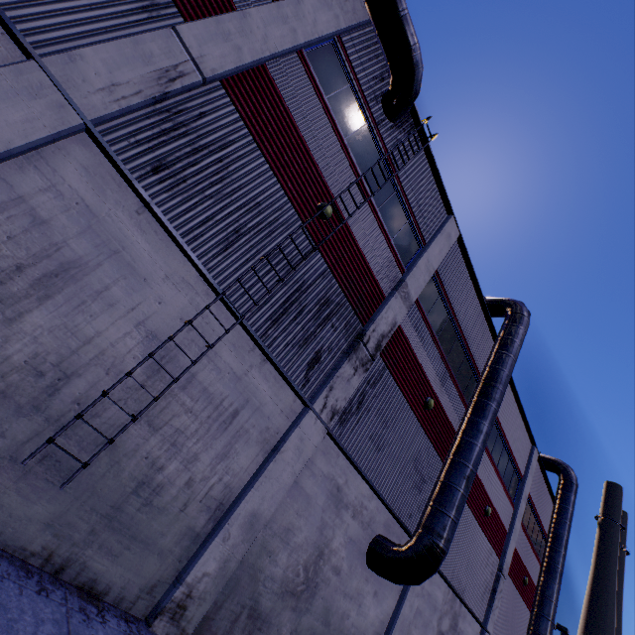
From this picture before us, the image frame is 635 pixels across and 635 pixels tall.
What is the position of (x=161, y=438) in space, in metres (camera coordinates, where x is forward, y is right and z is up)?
(5.93, -2.92, -2.25)

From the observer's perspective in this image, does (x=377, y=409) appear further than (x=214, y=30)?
Yes

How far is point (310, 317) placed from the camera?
8.30m

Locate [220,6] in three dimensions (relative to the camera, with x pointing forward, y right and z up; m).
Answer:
(6.79, -2.07, 6.65)

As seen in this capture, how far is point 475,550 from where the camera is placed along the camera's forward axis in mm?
14539

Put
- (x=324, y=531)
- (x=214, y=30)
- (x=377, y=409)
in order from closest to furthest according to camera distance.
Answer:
(x=214, y=30)
(x=324, y=531)
(x=377, y=409)

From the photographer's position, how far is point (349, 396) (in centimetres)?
894

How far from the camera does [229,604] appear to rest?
6.77 meters

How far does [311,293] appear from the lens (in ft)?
27.3

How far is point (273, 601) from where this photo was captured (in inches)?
294

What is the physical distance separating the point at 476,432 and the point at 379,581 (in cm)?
570

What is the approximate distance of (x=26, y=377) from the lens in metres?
4.73

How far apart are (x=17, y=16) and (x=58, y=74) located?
36.1 inches

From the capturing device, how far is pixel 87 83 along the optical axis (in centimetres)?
509

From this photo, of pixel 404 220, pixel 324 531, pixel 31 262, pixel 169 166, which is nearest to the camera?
pixel 31 262

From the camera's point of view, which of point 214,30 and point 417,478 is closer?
point 214,30

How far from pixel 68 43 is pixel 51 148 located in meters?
1.79

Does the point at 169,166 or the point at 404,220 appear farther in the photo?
the point at 404,220

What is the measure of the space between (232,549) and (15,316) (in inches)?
231

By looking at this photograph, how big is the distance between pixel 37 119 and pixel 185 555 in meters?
7.85

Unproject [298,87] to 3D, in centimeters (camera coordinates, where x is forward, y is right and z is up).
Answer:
(812, -50, 588)

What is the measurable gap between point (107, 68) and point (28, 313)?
13.7 feet

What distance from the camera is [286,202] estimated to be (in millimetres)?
7848
